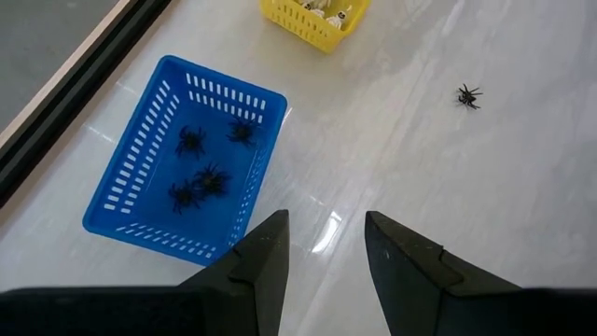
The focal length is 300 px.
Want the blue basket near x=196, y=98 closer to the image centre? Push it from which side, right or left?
left
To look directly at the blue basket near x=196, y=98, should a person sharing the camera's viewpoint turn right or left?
left
